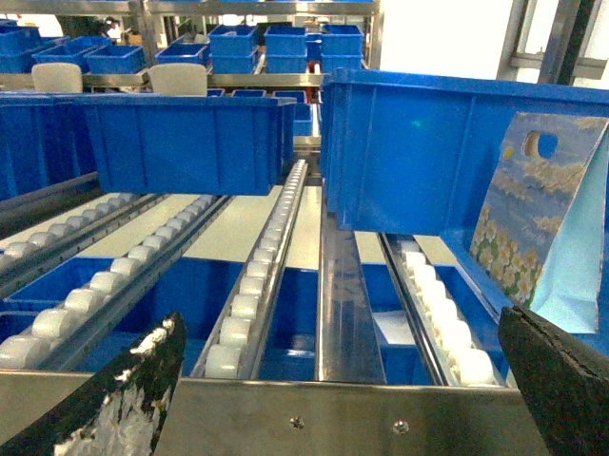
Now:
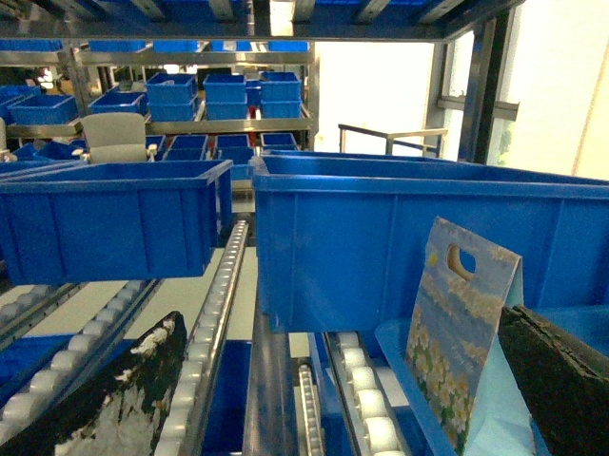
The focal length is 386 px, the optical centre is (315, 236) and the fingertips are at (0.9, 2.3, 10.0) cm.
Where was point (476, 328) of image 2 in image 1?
[552, 201]
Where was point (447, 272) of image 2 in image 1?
[524, 159]
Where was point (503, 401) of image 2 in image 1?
[572, 274]
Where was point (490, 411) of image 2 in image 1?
[557, 285]
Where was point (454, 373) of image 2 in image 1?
[522, 251]
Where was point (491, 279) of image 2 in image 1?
[574, 149]
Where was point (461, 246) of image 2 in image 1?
[542, 130]
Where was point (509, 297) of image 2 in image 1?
[594, 161]
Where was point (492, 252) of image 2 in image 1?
[578, 124]
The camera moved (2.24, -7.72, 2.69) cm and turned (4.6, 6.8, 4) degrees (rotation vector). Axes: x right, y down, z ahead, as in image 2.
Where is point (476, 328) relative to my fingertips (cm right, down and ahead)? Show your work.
Match in image 1: (552, 201)
Lens distortion: small
With the camera's turn undone = (552, 201) rotated by (-4.6, -6.8, -4) degrees = (490, 219)
Disparity in y = 219 − 328 = -109 px
Pixels from centre = 219 − 236 = -17 px
Depth = (focal length × move down − pixels from centre × move ahead) / disparity = (386 × (-7.72) − (-17) × 2.69) / (-109) = (-2979.92 − (-45.73)) / (-109) = -2934.19 / (-109) = 26.9 cm
Right of the camera = (x − centre x) × depth / focal length = (476 − 315) × 26.9 / 386 = 11.2 cm
Down from the camera = (y − centre y) × depth / focal length = (328 − 236) × 26.9 / 386 = 6.4 cm
Offset = (right, down, depth) − fingertips = (11.2, 6.4, 26.9) − (0.9, 2.3, 10.0) = (10.3, 4.1, 16.9) cm
Is that point where the fingertips would close? no
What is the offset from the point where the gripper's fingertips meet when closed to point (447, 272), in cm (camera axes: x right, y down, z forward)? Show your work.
Match in image 1: (524, 159)
Lens distortion: small
With the camera's turn undone = (524, 159) rotated by (-4.6, -6.8, -4) degrees = (461, 182)
Disparity in y = 182 − 272 = -90 px
Pixels from centre = 182 − 236 = -54 px
Depth = (focal length × move down − pixels from centre × move ahead) / disparity = (386 × (-7.72) − (-54) × 2.69) / (-90) = (-2979.92 − (-145.26)) / (-90) = -2834.66 / (-90) = 31.5 cm
Right of the camera = (x − centre x) × depth / focal length = (447 − 315) × 31.5 / 386 = 10.8 cm
Down from the camera = (y − centre y) × depth / focal length = (272 − 236) × 31.5 / 386 = 2.9 cm
Offset = (right, down, depth) − fingertips = (10.8, 2.9, 31.5) − (0.9, 2.3, 10.0) = (9.9, 0.6, 21.5) cm
Is that point where the fingertips would close? no
